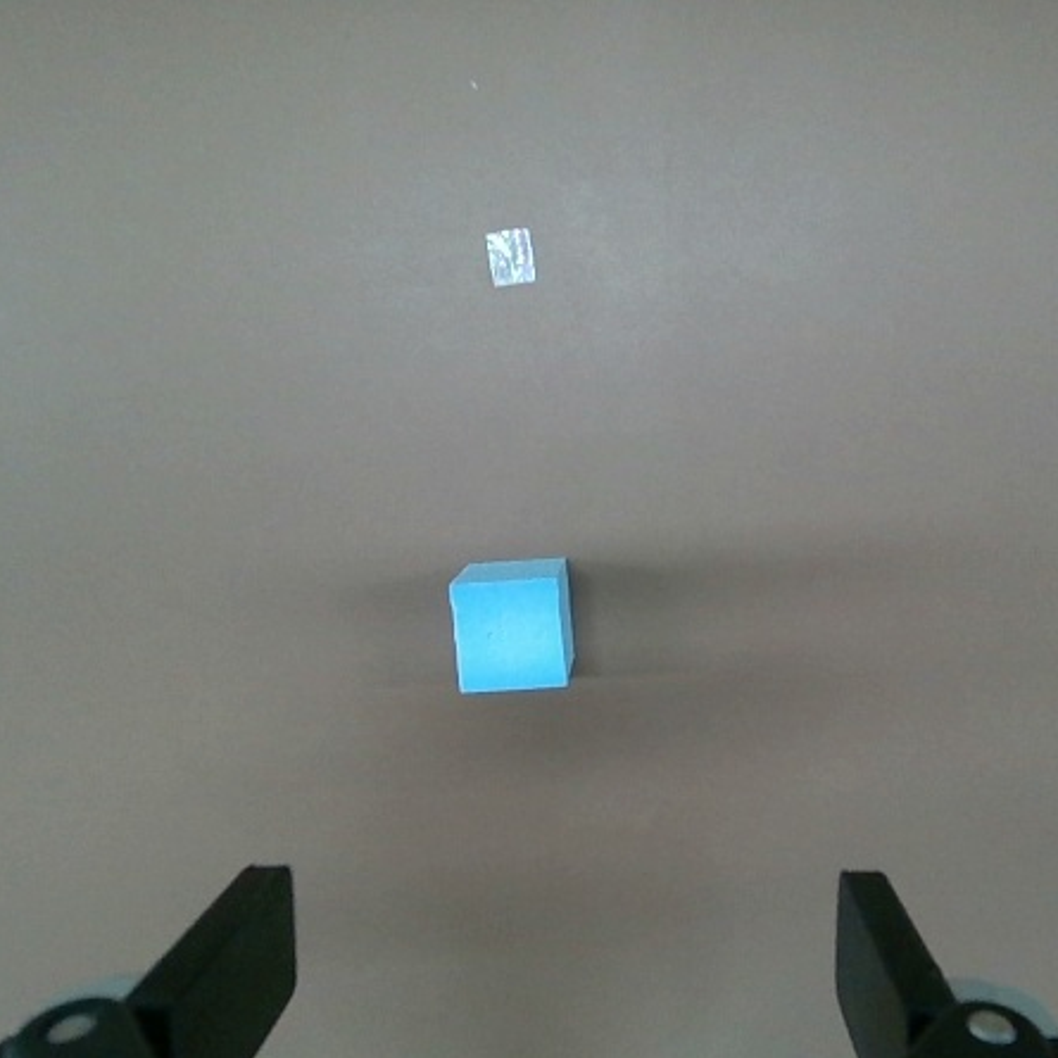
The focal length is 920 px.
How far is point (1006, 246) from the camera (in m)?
0.512
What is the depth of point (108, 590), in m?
0.550
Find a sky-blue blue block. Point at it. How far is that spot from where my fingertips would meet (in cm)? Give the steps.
Where the fingertips would meet: at (570, 888), depth ≈ 16.4 cm
Sky-blue blue block: at (514, 626), depth ≈ 48.1 cm
Forward = object depth - fingertip depth = 48.1 - 16.4 = 31.7 cm
Right of the fingertips ≈ -4.9 cm
Down from the fingertips ≈ -1.7 cm
Straight-line distance = √(forward² + right² + down²) = √(31.7² + (-4.9)² + (-1.7)²) = 32.1 cm
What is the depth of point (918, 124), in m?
0.500
